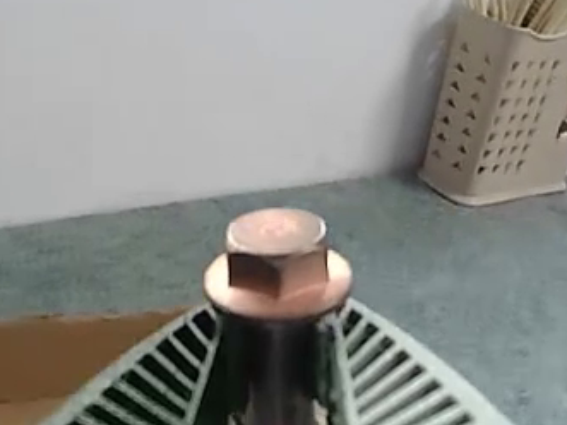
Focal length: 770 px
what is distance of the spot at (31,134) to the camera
511 mm

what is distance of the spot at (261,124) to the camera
629 mm

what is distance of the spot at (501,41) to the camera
635 mm

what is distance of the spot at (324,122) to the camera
671 mm

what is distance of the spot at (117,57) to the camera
522 mm

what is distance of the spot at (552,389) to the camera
463 mm

